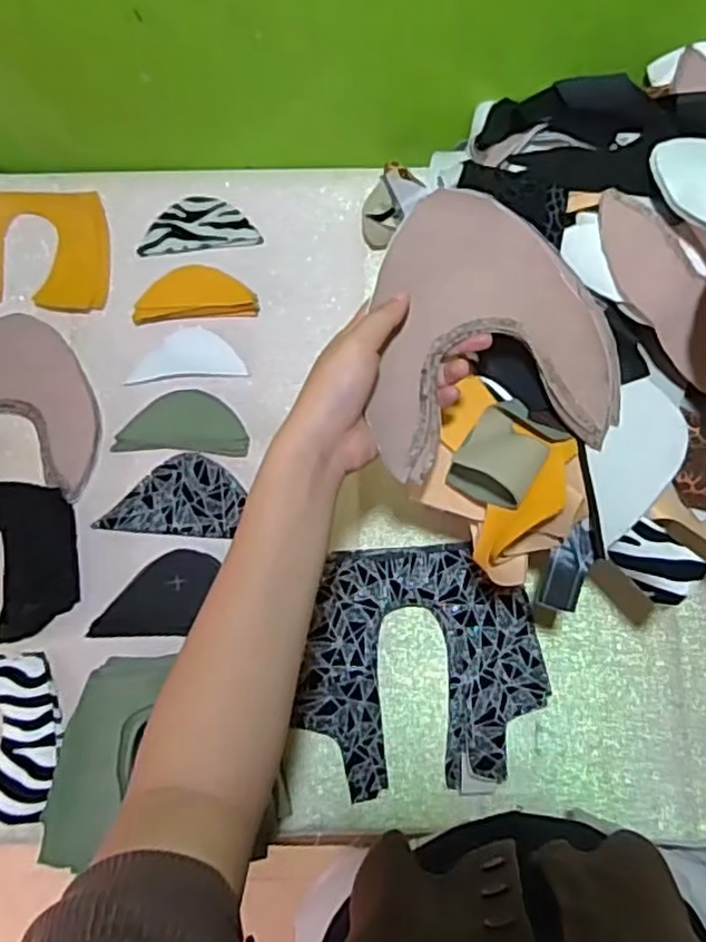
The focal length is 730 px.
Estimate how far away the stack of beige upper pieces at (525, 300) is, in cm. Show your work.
Edges: (423, 197), (423, 479)
Physical size ~ 17.9 cm
Apparent size = 479 - 197 = 282 px
Distance from the camera = focal length * physical size / apparent size = 730 * 17.9 / 282 = 46.3 cm
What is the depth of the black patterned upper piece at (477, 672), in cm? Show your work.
Edges: (447, 543), (449, 789)
Physical size ~ 19.2 cm
Apparent size = sqrt((449 - 447)**2 + (789 - 543)**2) = 246 px
Distance from the camera = focal length * physical size / apparent size = 730 * 19.2 / 246 = 57.0 cm
